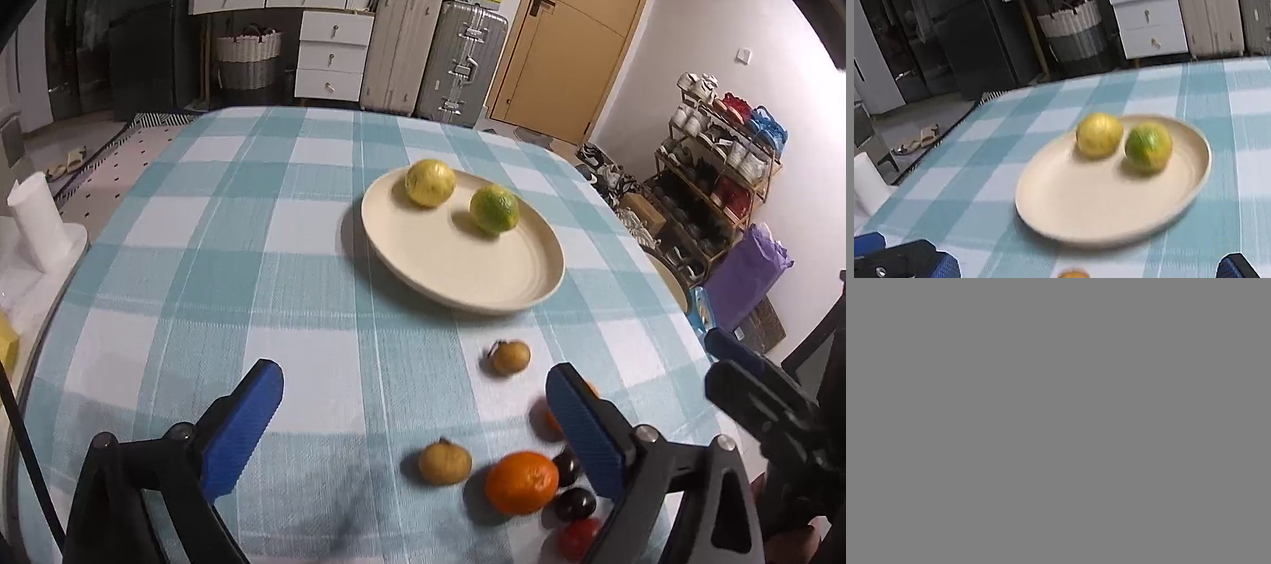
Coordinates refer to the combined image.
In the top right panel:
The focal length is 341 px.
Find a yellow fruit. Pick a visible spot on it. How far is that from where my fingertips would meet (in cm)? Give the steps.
Where the fingertips would meet: at (1091, 261), depth ~ 12.9 cm
Yellow fruit: at (1099, 135), depth ~ 36.1 cm
Forward = object depth - fingertip depth = 36.1 - 12.9 = 23.2 cm
Right of the fingertips ~ 1.0 cm
Down from the fingertips ~ -7.1 cm
Distance = sqrt(forward**2 + right**2 + down**2) = sqrt(23.2**2 + 1.0**2 + (-7.1)**2) = 24.3 cm
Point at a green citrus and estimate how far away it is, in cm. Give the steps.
Pixel: (1148, 147)
Edge pixels: (1126, 140), (1170, 157)
Size in the image = sqrt((1170 - 1126)**2 + (157 - 140)**2) = 47 px
Real size ~ 4.6 cm
Distance from the camera = focal length * real size / size in the image = 341 * 4.6 / 47 = 33.4 cm
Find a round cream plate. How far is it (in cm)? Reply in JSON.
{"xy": [1073, 211], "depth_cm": 32.8}
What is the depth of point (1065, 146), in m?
0.405
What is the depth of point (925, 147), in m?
1.834
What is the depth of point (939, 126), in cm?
210.7
